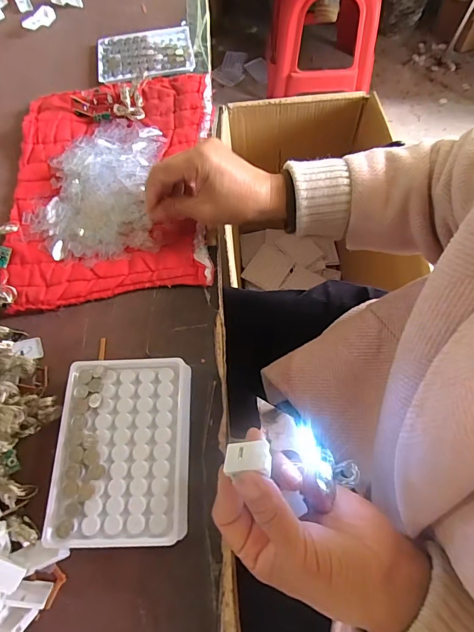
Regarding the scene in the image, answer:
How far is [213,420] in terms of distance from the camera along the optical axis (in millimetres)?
328

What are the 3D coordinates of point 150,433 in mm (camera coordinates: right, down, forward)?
(-67, 90, 299)

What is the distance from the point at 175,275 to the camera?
14.78 inches

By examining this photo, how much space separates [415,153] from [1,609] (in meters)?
0.499

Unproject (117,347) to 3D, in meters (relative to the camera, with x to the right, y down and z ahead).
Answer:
(-0.112, 0.029, 0.357)

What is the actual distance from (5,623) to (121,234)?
0.321 m

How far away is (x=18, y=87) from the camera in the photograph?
503 mm

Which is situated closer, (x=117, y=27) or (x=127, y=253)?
(x=127, y=253)

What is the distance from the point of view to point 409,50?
1533 mm

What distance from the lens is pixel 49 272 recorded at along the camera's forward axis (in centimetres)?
38.2

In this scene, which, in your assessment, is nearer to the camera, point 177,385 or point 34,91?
point 177,385

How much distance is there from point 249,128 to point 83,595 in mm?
831

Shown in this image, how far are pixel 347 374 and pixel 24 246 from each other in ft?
1.184

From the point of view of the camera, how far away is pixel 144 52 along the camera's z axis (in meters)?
0.502

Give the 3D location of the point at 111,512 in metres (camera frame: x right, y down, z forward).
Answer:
(-0.090, 0.140, 0.281)

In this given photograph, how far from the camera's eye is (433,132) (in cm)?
138.8

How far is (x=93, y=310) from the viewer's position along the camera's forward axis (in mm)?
371

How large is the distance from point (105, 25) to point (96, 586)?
0.692 m

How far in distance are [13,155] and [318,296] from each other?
0.426m

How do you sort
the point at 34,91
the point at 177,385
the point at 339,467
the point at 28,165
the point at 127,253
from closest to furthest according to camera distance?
1. the point at 339,467
2. the point at 177,385
3. the point at 127,253
4. the point at 28,165
5. the point at 34,91

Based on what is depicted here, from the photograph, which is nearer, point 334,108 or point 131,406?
point 131,406

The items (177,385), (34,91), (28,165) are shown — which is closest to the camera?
(177,385)

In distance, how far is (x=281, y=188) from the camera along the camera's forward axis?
0.345 m
